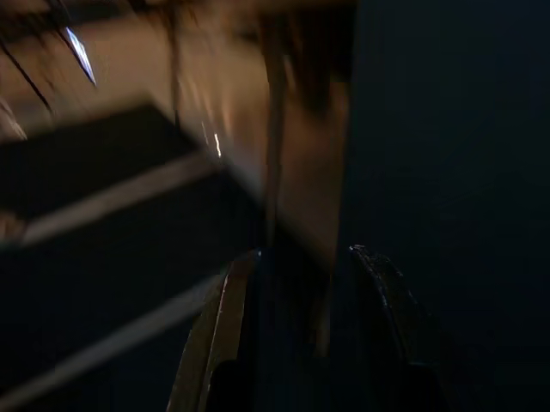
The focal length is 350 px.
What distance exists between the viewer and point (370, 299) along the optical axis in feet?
0.274

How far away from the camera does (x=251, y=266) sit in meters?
0.092
